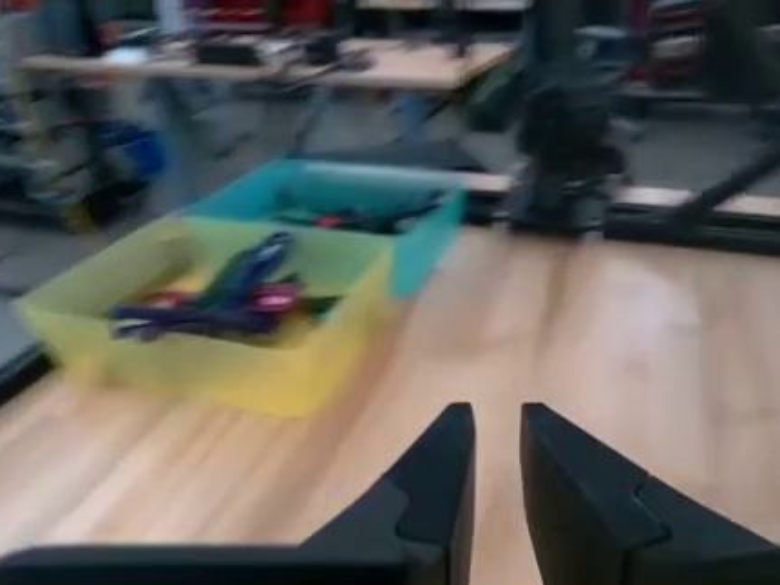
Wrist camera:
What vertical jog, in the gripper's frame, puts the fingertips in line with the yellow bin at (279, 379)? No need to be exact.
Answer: 0.11 m down
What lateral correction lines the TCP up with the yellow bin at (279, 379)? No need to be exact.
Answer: 0.13 m left
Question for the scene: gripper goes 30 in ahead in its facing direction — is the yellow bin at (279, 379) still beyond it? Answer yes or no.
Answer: no
